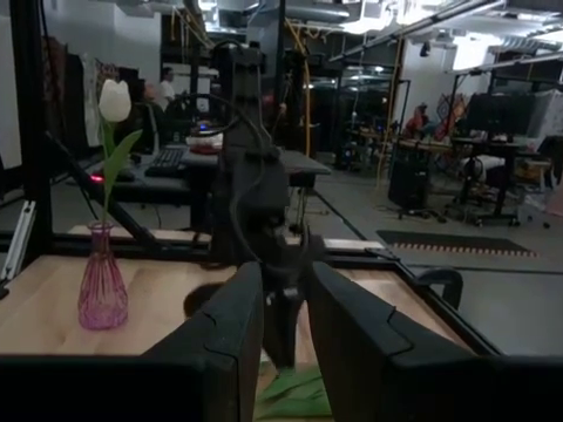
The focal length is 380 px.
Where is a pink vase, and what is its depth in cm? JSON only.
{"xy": [102, 298], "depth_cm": 51.5}
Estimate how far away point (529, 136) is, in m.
4.475
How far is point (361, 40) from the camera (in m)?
5.311
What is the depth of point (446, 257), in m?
3.156
